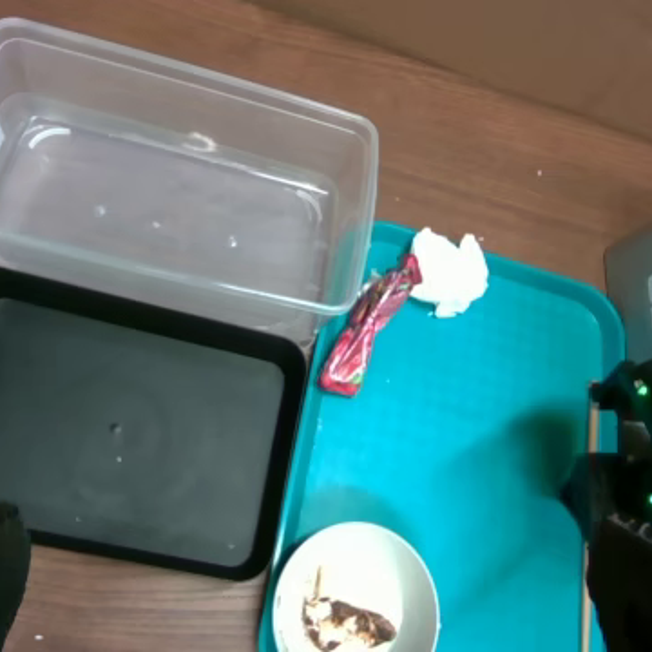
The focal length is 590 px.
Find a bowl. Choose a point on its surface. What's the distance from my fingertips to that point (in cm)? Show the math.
Where the fingertips would meet: pixel (305, 535), depth: about 9.5 cm
Bowl: pixel (355, 564), depth: about 44.5 cm
Ahead = object depth - fingertip depth = 44.5 - 9.5 = 35.0 cm
Right of the fingertips: about 3.5 cm
Down from the fingertips: about 14.5 cm
Straight-line distance = sqrt(ahead^2 + right^2 + down^2) = sqrt(35.0^2 + 3.5^2 + 14.5^2) = 38.0 cm
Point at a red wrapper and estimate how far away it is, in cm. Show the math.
Position in the image: (343, 372)
Edges: (332, 391), (408, 255)
Span in the image = sqrt((408 - 332)^2 + (391 - 255)^2) = 156 px
True span: about 13.8 cm
Distance from the camera = focal length * true span / span in the image = 590 * 13.8 / 156 = 52.2 cm
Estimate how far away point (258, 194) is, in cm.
55.8
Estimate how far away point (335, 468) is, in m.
0.486
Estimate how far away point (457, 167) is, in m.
0.635
